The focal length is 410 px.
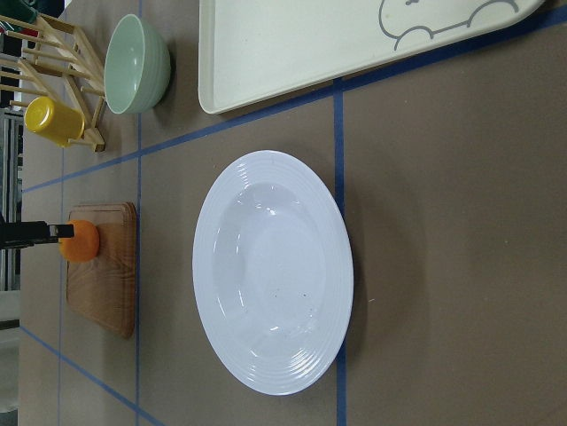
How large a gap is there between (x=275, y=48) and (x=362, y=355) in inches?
11.94

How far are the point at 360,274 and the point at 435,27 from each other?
0.641 ft

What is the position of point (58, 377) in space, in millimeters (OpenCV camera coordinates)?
(-511, 377, 927)

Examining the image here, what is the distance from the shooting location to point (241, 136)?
0.459 meters

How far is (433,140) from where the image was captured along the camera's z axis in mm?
296

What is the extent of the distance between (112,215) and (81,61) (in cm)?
29.3

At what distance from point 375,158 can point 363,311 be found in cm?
12.5

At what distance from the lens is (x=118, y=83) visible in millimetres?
611

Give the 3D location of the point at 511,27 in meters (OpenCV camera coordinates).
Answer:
(0.145, -0.117, 0.259)

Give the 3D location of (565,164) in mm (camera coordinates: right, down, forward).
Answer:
(164, -27, 237)

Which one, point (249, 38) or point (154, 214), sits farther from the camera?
point (154, 214)

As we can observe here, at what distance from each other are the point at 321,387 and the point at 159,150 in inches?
15.84

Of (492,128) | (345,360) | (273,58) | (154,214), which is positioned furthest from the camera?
(154,214)

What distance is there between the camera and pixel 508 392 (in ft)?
0.843

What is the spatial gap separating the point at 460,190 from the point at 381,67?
119 mm

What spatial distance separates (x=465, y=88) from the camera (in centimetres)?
28.0

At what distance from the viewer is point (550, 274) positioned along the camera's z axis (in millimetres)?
242

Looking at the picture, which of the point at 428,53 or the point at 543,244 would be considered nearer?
the point at 543,244

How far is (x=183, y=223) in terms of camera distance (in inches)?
21.49

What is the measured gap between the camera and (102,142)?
29.51 inches

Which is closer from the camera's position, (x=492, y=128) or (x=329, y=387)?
(x=492, y=128)

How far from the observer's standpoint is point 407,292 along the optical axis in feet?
1.012

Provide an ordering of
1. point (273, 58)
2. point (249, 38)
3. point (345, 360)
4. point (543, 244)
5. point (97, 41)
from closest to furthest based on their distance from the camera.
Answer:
point (543, 244) < point (345, 360) < point (273, 58) < point (249, 38) < point (97, 41)
